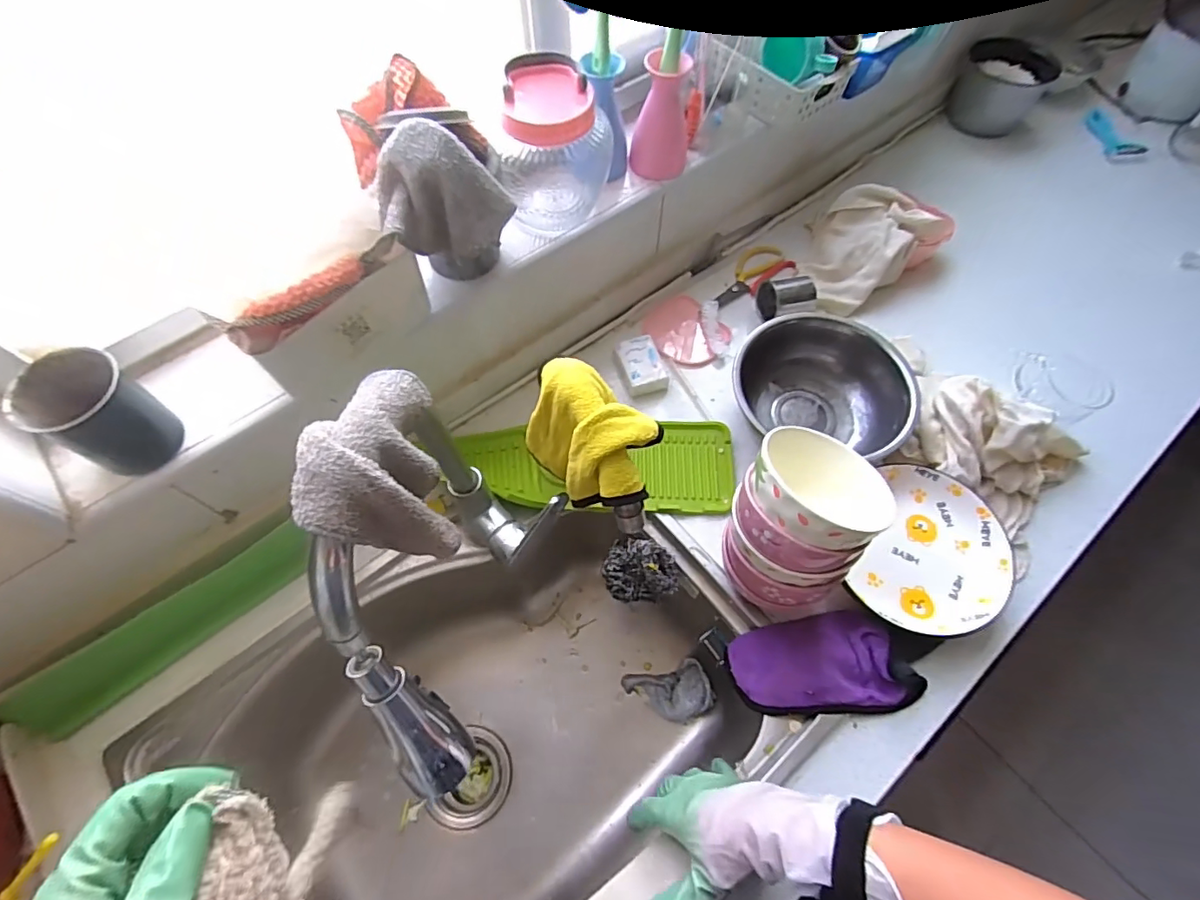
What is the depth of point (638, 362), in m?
0.698
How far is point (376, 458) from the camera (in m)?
0.299
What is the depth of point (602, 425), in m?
0.408
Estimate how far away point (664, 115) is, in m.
0.600
